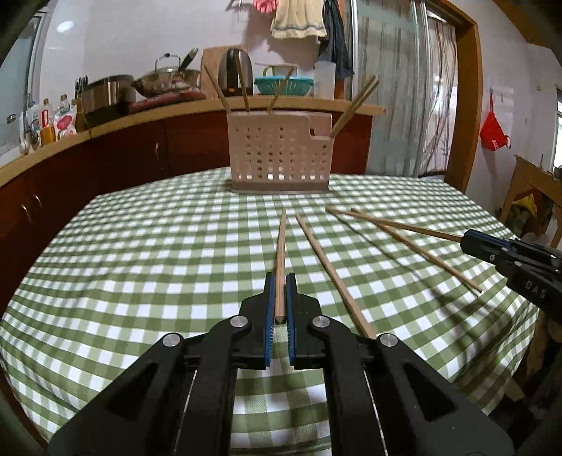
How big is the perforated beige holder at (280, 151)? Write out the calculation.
True size ≈ 17.8 cm
Opposite edges: (229, 152), (332, 151)
Apparent size = √((332 − 229)² + (152 − 151)²) = 103 px
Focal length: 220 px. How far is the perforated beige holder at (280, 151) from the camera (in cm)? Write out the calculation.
Depth = focal length × true size ÷ apparent size = 220 × 17.8 ÷ 103 = 38.0 cm
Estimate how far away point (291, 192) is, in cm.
38.7
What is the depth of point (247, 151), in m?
0.349
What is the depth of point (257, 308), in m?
0.086
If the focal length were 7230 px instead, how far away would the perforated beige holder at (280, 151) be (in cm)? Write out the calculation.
Depth = focal length × true size ÷ apparent size = 7230 × 17.8 ÷ 103 = 1249.5 cm
